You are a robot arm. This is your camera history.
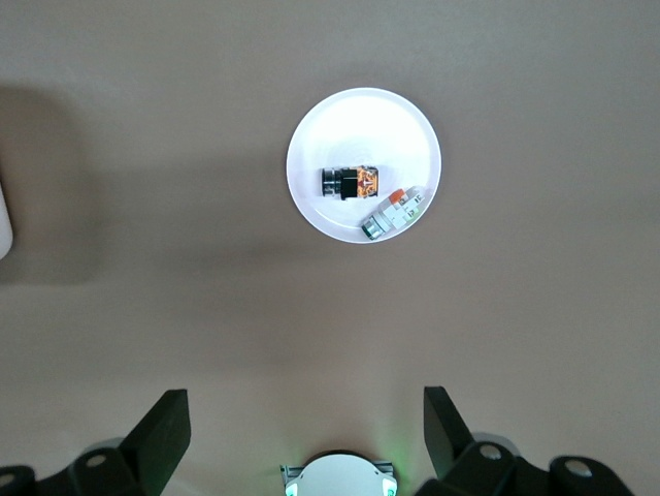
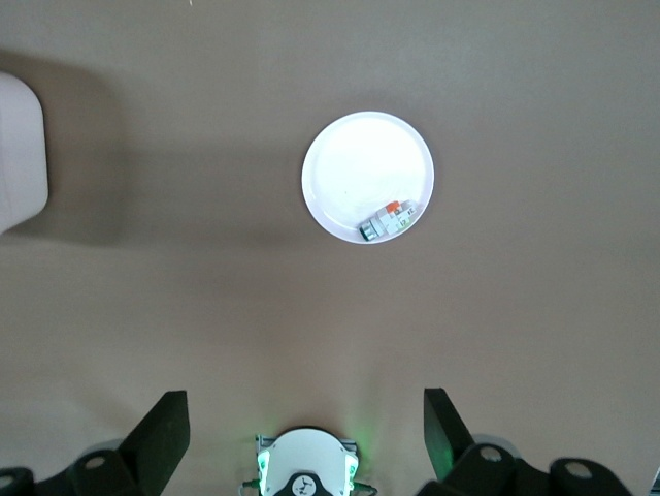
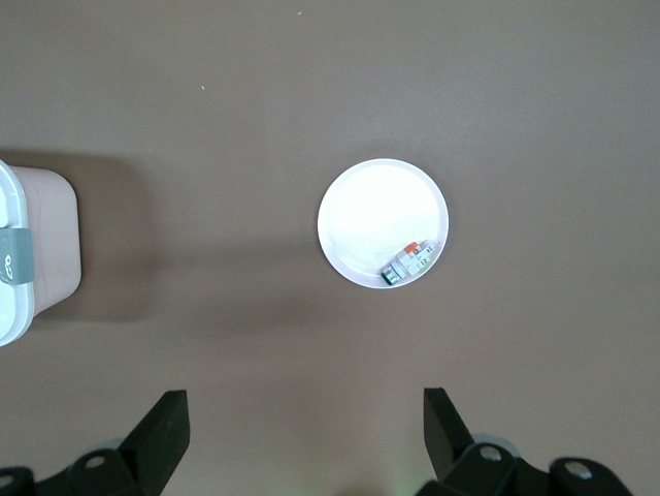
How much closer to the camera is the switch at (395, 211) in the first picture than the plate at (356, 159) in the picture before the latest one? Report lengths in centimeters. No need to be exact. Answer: 9 centimeters
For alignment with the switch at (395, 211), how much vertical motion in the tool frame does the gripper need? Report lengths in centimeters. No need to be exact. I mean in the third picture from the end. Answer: Up: 7 centimeters
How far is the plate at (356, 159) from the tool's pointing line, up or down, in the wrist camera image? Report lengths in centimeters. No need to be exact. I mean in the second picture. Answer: Up: 14 centimeters
